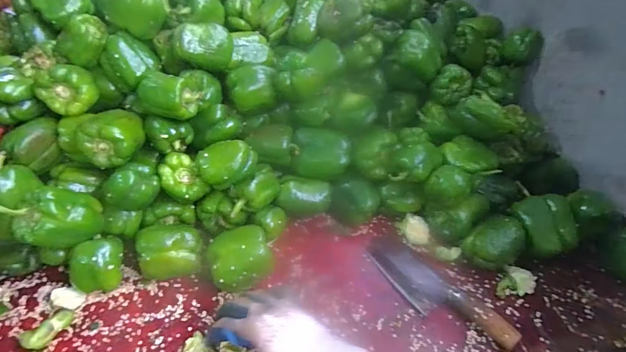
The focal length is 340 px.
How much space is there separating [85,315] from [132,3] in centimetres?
42.6

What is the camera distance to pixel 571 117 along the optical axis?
2.069 ft

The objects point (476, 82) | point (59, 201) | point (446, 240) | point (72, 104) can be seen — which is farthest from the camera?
point (476, 82)

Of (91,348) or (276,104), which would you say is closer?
(91,348)

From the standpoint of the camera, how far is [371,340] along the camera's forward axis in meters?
0.45

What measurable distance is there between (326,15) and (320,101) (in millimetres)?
137

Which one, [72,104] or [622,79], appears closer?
[72,104]

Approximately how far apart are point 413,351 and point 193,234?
33.3cm

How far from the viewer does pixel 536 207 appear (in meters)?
0.53

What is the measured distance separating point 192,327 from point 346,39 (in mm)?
475

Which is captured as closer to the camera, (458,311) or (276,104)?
(458,311)

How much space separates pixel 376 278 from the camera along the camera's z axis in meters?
0.51

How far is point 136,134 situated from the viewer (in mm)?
471

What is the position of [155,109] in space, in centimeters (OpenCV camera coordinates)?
(-21.5, -9.1, 46.9)

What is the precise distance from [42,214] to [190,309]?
0.22 metres

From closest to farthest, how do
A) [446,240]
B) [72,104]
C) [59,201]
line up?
[59,201], [72,104], [446,240]

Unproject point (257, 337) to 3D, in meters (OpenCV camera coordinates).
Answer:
(-0.053, 0.155, 0.329)

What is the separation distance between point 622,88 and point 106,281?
0.83 meters

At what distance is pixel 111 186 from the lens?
1.450 feet

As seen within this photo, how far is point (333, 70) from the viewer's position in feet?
1.75

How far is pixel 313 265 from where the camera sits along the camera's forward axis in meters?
0.52

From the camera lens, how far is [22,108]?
456 millimetres

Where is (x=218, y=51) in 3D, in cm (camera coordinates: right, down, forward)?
(-13.9, -18.3, 50.5)
